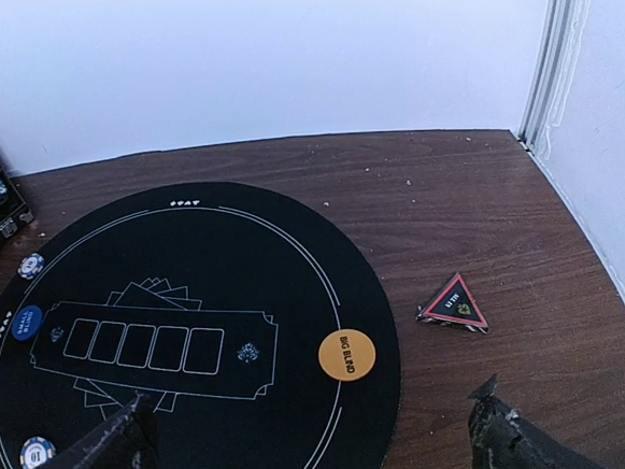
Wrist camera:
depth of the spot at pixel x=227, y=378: 29.1 centimetres.
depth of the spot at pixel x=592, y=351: 27.4 centimetres.
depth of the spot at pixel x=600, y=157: 40.1 centimetres.
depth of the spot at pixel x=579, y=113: 43.2 centimetres.
